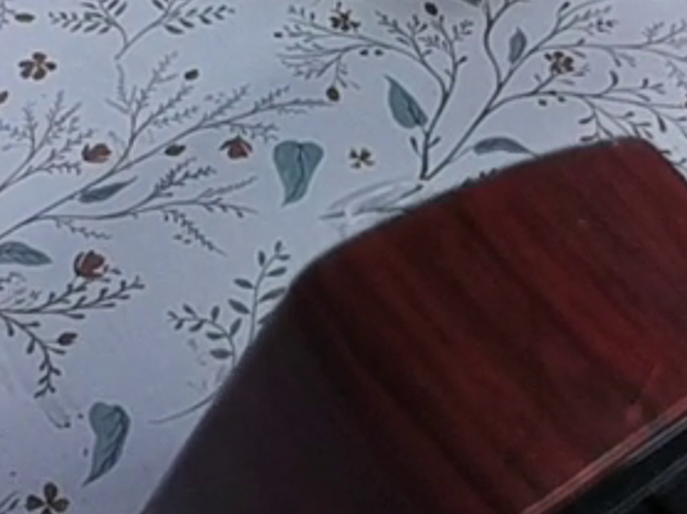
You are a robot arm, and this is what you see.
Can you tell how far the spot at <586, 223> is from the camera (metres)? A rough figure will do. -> About 0.06 metres from the camera.
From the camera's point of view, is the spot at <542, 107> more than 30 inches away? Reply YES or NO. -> NO.
